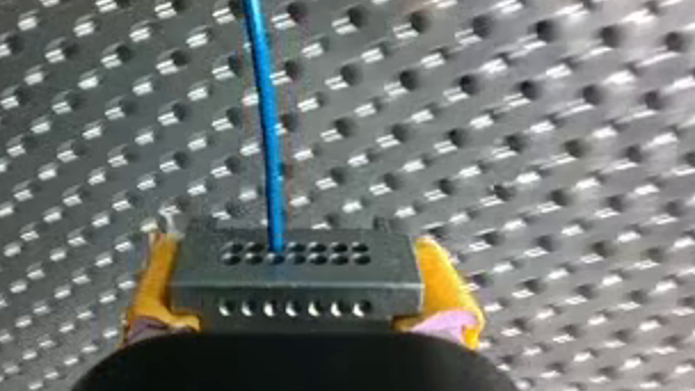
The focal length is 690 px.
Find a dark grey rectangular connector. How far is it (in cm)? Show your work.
Location: (339, 284)
Edge pixels: (172, 277), (419, 283)
Span in the image = √((419 − 172)² + (283 − 277)²) = 247 px
Actual span ≈ 4.0 cm
Depth = focal length × actual span / span in the image = 690 × 4.0 / 247 = 11.2 cm
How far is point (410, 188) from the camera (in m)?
0.254
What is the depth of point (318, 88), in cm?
23.9
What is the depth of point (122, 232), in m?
0.281
